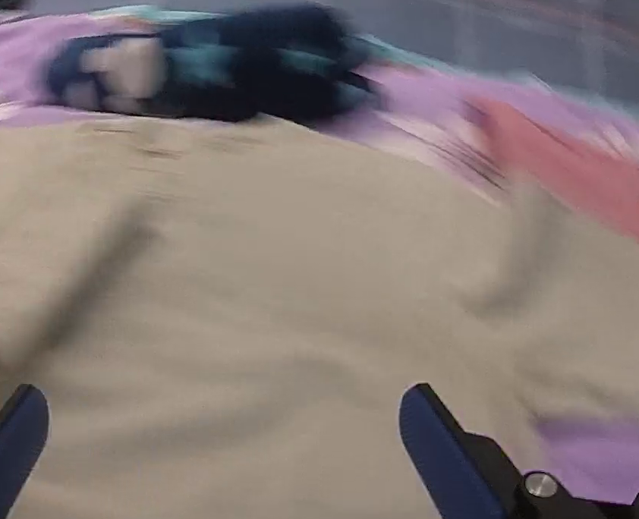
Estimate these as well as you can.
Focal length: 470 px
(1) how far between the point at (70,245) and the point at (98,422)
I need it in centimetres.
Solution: 11.6 centimetres
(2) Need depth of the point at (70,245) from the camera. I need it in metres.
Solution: 0.241 metres
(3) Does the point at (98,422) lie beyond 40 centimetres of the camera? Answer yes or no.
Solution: no
